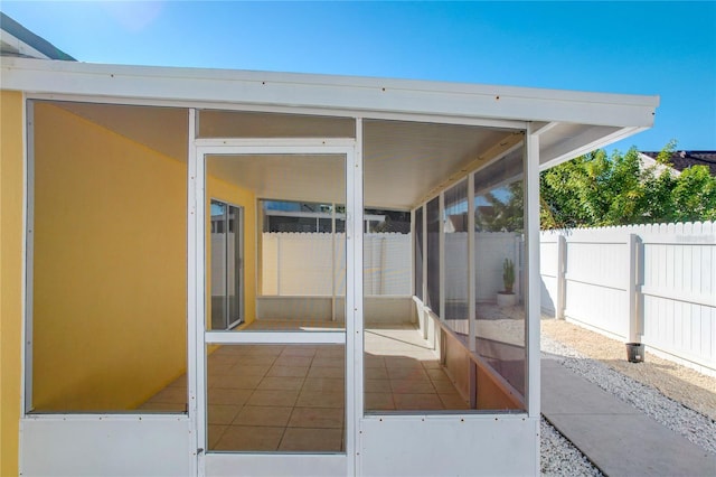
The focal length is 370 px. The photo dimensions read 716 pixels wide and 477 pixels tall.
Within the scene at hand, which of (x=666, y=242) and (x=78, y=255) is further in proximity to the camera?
(x=666, y=242)

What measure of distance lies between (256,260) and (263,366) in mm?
1287

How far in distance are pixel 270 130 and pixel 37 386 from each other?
7.35 ft

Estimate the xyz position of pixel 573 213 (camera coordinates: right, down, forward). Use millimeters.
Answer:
(6561, -767, 11312)

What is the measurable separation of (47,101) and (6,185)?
54cm

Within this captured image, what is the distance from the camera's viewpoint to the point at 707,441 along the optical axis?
2.85 m

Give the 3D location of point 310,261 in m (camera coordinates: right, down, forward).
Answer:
(-0.36, 0.18, 2.83)

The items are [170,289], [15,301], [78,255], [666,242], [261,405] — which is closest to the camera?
[15,301]

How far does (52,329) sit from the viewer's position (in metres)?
2.55

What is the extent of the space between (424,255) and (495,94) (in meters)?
4.22

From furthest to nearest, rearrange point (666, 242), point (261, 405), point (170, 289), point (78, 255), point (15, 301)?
point (666, 242), point (170, 289), point (261, 405), point (78, 255), point (15, 301)

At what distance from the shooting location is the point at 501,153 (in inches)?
110

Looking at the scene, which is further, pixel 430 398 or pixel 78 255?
pixel 430 398

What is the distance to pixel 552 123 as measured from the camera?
2119 millimetres

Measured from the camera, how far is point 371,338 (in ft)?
20.0

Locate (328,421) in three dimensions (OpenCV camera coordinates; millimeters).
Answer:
(-253, 1563, 3174)

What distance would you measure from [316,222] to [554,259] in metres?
6.42

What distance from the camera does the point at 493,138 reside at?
2646 mm

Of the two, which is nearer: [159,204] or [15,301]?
[15,301]

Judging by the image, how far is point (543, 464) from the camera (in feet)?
8.55

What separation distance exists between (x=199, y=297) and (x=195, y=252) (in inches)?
10.6

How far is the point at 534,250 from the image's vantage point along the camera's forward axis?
90.4 inches

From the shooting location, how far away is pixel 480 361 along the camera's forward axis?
3182mm
